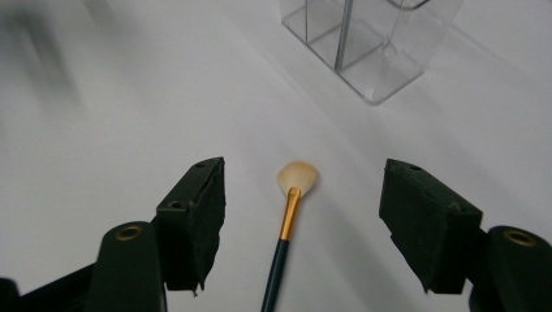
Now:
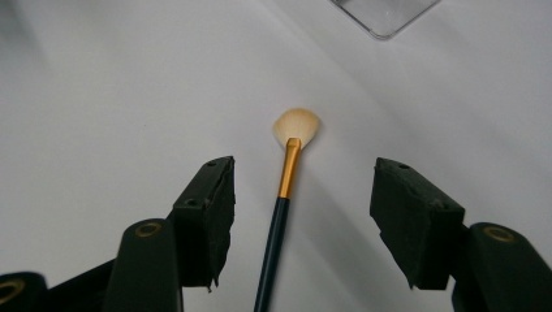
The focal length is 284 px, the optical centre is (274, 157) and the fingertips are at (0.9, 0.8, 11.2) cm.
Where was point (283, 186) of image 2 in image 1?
[284, 229]
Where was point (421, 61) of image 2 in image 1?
[405, 125]
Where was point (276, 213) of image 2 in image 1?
[277, 253]
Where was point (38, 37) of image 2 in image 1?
[75, 79]
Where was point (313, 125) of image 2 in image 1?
[311, 176]
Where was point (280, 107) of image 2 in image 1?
[284, 159]
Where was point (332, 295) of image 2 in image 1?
out of view
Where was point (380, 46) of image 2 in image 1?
[371, 110]
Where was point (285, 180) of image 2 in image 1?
[286, 224]
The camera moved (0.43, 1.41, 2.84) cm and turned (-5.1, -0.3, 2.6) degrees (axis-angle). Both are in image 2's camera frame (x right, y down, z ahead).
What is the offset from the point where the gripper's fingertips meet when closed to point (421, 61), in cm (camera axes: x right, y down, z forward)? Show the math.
In image 1: (405, 125)
Lens distortion: small
Corrected for the turn = (405, 125) rotated by (5.1, 0.3, -2.6) degrees = (407, 93)
Shift in y = 93 - 61 = 32 px
Pixels from centre = 93 - 157 = -64 px
Depth = (focal length * move down - pixels from centre * move ahead) / shift = (284 * 1.41 - (-64) * 2.84) / 32 = (400.44 - (-181.76)) / 32 = 582.2 / 32 = 18.2 cm
Right of the camera = (x - centre x) * depth / focal length = (421 - 274) * 18.2 / 284 = 9.4 cm
Down from the camera = (y - centre y) * depth / focal length = (61 - 157) * 18.2 / 284 = -6.2 cm
Offset = (right, down, depth) - fingertips = (9.4, -6.2, 18.2) - (0.9, 0.8, 11.2) = (8.5, -7.0, 7.0) cm
Is that point where the fingertips would close? no
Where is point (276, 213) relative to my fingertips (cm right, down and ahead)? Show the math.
In image 1: (277, 253)
Lens distortion: small, but there's too little parallax to triangulate reliably
Depth ~ 15.2 cm
Right of the camera = (x - centre x) * depth / focal length = (276 - 274) * 15.2 / 284 = 0.1 cm
Down from the camera = (y - centre y) * depth / focal length = (213 - 157) * 15.2 / 284 = 3.0 cm
Offset = (right, down, depth) - fingertips = (0.1, 3.0, 15.2) - (0.9, 0.8, 11.2) = (-0.8, 2.2, 4.0) cm
Is that point where the fingertips would close? no
